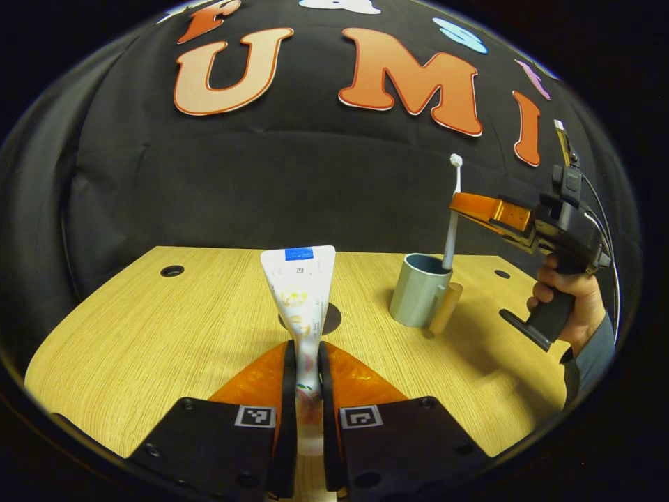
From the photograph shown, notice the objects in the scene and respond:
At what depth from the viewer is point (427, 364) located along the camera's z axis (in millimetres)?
248

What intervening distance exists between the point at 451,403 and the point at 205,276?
487 mm

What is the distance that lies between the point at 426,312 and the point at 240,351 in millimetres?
273

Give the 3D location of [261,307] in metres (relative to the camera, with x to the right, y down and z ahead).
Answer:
(-0.117, 0.104, 0.338)

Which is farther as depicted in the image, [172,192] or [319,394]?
[172,192]

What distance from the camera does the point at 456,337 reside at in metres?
0.302

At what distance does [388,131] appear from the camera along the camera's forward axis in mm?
445

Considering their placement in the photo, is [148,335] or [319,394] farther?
[148,335]

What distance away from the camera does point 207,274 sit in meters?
0.407

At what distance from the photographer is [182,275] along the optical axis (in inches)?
15.20

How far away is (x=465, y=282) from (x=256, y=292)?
0.489m

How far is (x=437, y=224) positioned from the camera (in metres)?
0.589

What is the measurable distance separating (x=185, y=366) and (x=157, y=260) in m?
0.376

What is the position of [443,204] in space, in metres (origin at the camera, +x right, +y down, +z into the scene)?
(0.307, -0.147, 0.560)

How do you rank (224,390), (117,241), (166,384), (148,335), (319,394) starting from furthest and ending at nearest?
1. (117,241)
2. (148,335)
3. (166,384)
4. (319,394)
5. (224,390)

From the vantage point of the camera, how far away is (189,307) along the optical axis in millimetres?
301

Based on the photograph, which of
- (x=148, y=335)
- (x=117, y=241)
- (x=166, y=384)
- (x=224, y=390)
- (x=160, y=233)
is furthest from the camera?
(x=160, y=233)

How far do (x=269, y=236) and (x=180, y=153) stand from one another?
342 mm

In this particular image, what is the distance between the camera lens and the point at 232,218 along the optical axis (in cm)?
50.5

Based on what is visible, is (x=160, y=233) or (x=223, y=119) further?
(x=160, y=233)

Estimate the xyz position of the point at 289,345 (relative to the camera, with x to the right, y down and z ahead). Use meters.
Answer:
(-0.027, 0.067, 0.126)

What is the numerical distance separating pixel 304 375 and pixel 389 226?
519 mm

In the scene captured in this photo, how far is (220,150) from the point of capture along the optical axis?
0.420 m
